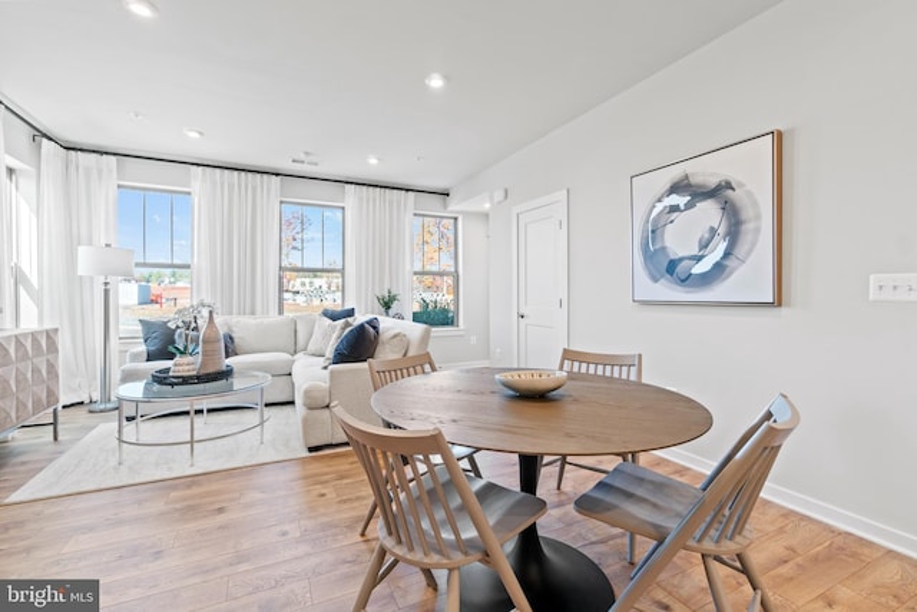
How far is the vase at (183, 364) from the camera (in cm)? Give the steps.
Edges: (169, 367), (198, 367)
True size ≈ 20.0 cm
Size in pixels = 198 - 169 = 29 px
Focal length ≈ 420 px
Distance from the camera = focal length × true size / size in pixels = 420 × 20.0 / 29 = 289.7 cm
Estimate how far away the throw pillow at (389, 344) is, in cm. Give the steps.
Edges: (376, 344), (408, 344)
True size ≈ 25.4 cm
Size in pixels = 408 - 376 = 32 px
Distance from the camera = focal length × true size / size in pixels = 420 × 25.4 / 32 = 333.4 cm
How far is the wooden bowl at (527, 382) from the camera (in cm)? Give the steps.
Edges: (496, 379), (567, 379)
True size ≈ 26.0 cm
Size in pixels = 567 - 496 = 71 px
Distance from the camera = focal length × true size / size in pixels = 420 × 26.0 / 71 = 153.8 cm
